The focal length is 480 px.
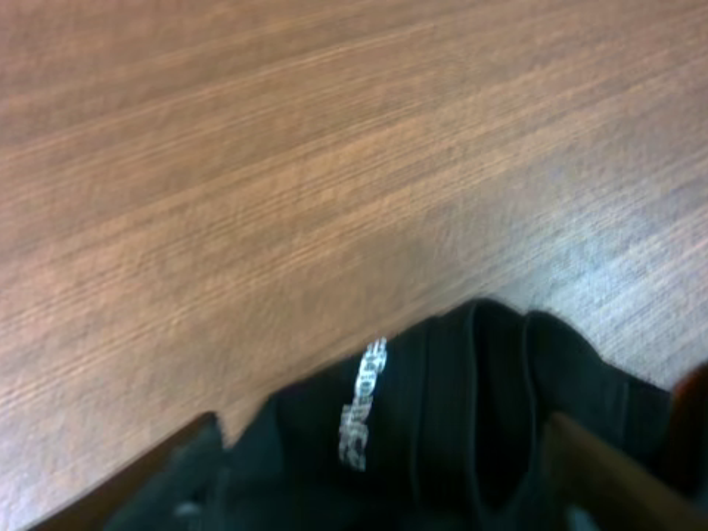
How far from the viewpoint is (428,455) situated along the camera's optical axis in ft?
0.48

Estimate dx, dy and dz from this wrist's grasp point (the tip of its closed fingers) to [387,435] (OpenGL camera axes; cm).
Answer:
(0.4, -1.8, -5.1)

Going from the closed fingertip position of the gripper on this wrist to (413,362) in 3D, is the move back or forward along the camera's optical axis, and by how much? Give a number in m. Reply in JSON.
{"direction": "forward", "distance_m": 0.057}

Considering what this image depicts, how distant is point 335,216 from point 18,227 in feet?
0.34

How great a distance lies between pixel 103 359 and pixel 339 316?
0.07 m

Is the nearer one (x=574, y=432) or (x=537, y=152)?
(x=574, y=432)

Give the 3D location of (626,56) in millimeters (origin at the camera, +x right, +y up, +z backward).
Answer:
(138, 106, -231)

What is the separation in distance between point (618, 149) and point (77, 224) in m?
0.22

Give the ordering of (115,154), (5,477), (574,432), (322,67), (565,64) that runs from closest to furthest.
(574,432) < (5,477) < (115,154) < (322,67) < (565,64)

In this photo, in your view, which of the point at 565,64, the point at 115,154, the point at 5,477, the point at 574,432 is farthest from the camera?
the point at 565,64

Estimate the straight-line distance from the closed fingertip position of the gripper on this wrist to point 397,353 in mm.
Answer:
59

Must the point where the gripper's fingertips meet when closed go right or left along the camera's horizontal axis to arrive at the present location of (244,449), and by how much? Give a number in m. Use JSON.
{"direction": "left", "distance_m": 0.039}

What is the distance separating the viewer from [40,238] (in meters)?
0.16

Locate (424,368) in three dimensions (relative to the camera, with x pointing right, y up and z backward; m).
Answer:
(0.022, -0.033, -0.151)

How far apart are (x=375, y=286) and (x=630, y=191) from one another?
12.7 centimetres

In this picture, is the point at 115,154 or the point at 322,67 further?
the point at 322,67

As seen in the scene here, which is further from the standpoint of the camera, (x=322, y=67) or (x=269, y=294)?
(x=322, y=67)

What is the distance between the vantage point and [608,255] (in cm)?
19.3

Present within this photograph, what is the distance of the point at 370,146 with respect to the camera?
0.19 m

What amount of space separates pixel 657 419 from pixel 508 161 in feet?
0.38

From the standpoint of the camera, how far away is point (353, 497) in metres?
0.15

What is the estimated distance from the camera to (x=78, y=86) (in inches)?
7.06

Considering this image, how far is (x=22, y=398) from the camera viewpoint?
14.6 cm

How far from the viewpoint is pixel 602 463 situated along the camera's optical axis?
0.07 meters

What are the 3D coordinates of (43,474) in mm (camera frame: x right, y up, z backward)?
(-88, -59, -141)

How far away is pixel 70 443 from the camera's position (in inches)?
5.67

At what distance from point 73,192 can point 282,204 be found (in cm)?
6.9
